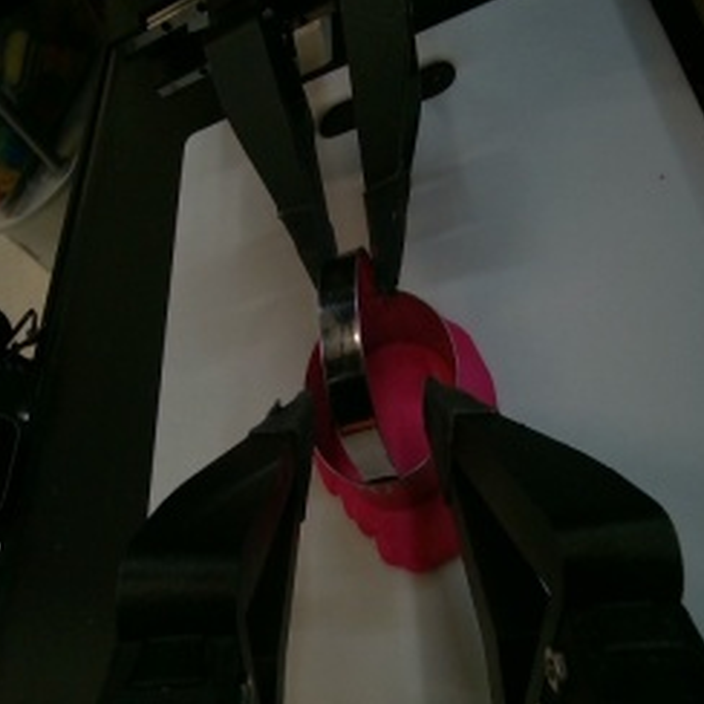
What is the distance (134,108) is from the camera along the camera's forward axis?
356mm

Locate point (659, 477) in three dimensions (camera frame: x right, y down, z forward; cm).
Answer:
(11.0, 3.4, 16.1)

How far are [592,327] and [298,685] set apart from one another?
0.162 meters

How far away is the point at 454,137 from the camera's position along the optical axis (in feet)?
0.794

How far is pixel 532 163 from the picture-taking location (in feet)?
0.730

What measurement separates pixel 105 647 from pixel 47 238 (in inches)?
37.57

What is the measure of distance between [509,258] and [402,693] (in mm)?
145

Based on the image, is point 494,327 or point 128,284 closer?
point 494,327

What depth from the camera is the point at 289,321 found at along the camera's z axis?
0.782ft

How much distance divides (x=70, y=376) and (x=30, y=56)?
2.931ft

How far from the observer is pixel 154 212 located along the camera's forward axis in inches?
11.98

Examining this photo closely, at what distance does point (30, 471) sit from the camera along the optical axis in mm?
261

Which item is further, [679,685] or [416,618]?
[416,618]

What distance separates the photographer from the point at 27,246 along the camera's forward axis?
3.132 ft

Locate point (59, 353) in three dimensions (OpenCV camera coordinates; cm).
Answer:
(-18.9, 0.1, 28.7)

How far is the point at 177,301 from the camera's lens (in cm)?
26.8

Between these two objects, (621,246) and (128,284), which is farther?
(128,284)
